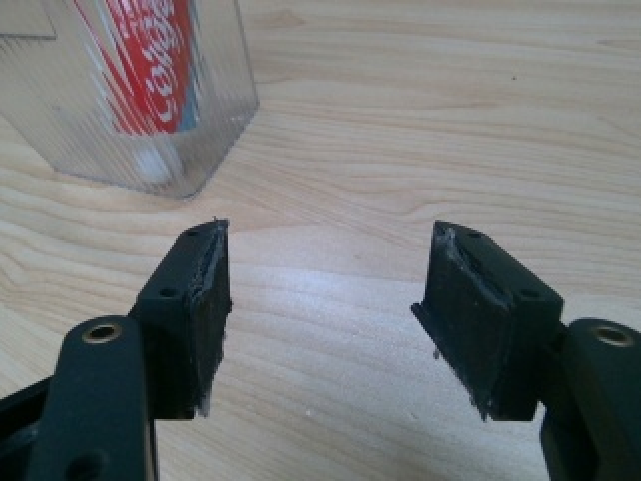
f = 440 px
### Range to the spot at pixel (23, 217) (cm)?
21.7

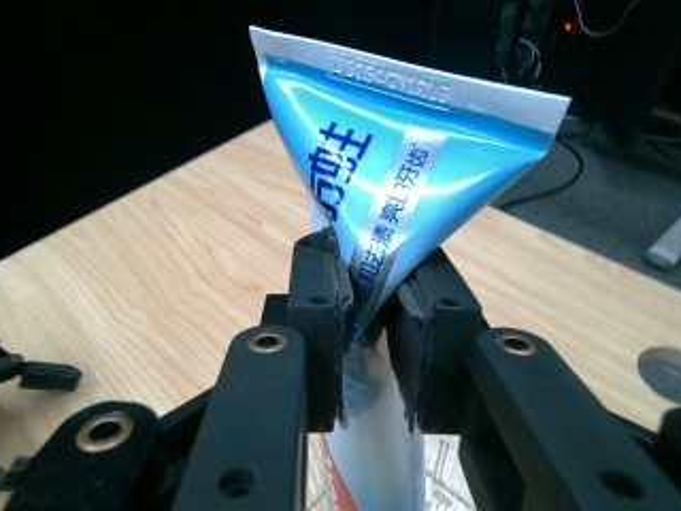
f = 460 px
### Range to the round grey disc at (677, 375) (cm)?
33.8

